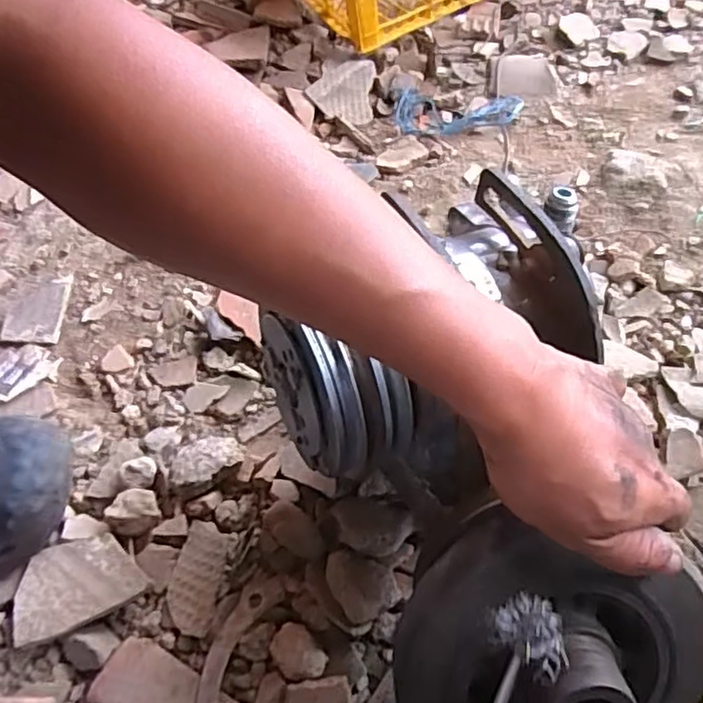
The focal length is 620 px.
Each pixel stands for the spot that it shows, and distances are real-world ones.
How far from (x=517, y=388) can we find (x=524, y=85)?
1.851 feet

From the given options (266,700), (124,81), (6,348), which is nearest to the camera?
(124,81)

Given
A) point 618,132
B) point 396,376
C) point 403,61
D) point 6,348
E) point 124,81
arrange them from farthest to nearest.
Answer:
point 403,61
point 618,132
point 6,348
point 396,376
point 124,81

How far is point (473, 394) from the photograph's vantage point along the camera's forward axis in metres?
0.239

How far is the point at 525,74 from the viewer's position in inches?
27.01

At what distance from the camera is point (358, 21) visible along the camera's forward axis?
0.676 m

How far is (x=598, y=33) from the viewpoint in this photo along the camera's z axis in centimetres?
71.0

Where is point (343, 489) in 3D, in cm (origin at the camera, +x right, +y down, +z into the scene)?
(-0.2, 9.7, 47.3)

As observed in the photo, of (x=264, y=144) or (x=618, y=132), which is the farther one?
(x=618, y=132)

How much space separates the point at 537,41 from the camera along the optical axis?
0.716 metres

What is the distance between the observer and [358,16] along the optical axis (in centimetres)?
67.0

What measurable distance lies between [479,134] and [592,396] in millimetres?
475

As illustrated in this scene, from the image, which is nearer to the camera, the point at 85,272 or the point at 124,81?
the point at 124,81

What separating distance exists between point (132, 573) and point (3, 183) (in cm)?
44.7

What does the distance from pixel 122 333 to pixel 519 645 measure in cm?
42.6

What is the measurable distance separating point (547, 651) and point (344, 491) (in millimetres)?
234

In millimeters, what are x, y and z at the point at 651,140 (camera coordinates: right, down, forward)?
(329, -230, 625)

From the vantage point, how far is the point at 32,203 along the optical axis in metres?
0.653

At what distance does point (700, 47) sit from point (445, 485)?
2.110 feet

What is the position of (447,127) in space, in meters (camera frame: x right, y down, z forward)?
(0.111, -0.254, 0.669)

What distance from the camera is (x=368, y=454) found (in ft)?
1.215

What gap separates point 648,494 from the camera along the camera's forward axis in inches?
10.27

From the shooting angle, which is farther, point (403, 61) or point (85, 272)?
point (403, 61)
